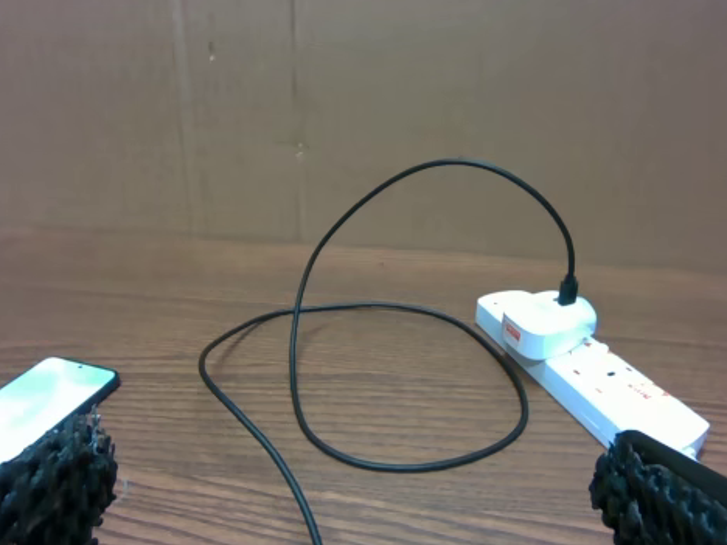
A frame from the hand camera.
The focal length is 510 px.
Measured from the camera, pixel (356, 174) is 60.9 centimetres away.
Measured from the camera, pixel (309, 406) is 37.6 centimetres away.
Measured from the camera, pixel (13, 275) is 56.3 centimetres away.
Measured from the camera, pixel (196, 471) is 32.0 centimetres away.
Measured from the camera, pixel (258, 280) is 55.9 centimetres away.
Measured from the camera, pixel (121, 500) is 30.0 centimetres away.
